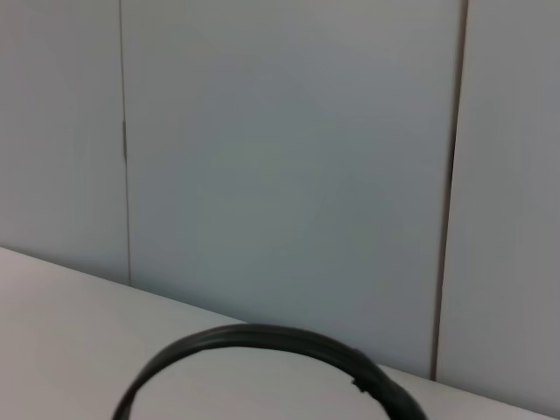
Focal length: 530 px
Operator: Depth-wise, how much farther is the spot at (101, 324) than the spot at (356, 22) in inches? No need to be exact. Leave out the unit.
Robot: 4
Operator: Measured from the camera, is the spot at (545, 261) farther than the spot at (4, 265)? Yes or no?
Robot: No
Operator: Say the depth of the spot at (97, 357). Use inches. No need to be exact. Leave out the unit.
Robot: 19
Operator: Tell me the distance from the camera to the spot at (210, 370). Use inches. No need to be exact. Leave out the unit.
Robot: 18
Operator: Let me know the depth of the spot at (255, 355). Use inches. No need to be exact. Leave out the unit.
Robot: 19
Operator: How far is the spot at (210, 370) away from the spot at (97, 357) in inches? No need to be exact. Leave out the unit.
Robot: 4
